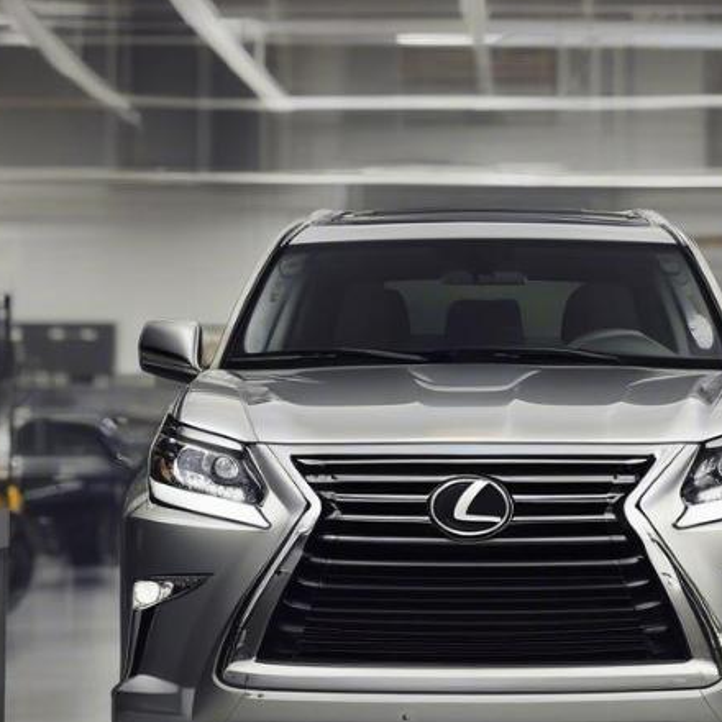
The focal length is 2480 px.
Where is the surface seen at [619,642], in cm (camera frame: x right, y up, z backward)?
(60, -65, -573)

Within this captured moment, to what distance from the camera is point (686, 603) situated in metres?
5.69

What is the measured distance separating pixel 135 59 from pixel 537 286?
1301 cm

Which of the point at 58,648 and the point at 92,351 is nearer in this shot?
the point at 58,648

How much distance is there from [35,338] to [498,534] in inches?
553

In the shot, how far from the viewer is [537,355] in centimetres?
667

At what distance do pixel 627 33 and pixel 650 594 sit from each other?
14103mm

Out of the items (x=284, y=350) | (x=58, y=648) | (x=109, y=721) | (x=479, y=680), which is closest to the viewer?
(x=479, y=680)

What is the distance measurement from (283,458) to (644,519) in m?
0.86

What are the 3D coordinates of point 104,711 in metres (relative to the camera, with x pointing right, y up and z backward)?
(-1.08, -1.47, -10.52)

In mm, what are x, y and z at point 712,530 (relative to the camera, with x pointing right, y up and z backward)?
(819, -396, -5748)

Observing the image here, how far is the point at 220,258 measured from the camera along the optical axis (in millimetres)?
19605

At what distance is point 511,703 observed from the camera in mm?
5624

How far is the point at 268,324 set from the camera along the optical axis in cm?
709

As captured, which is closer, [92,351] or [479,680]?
[479,680]

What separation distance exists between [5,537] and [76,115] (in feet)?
42.9

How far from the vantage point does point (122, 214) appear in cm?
1965

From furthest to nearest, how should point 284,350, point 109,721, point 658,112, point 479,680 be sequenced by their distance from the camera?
point 658,112, point 109,721, point 284,350, point 479,680

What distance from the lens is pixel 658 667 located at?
569 cm

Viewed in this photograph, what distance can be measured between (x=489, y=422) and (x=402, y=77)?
1403 centimetres

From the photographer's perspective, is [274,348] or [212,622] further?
[274,348]

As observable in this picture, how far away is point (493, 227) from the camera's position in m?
7.32

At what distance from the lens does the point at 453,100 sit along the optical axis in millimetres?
19728
